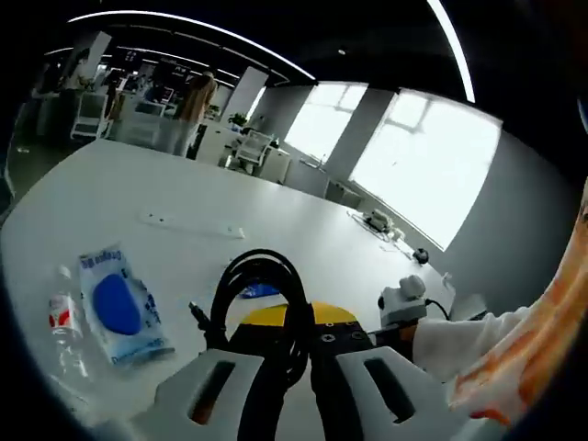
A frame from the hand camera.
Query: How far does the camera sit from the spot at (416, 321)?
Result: Looks like 21.8 cm.
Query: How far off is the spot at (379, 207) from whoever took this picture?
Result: It's 240.1 cm away.
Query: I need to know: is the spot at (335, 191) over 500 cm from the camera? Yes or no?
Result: no
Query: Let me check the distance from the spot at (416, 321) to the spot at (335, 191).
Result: 230.5 cm or so.
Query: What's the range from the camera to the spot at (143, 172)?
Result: It's roughly 52.0 cm from the lens.
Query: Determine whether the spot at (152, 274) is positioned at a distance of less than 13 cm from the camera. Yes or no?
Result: no
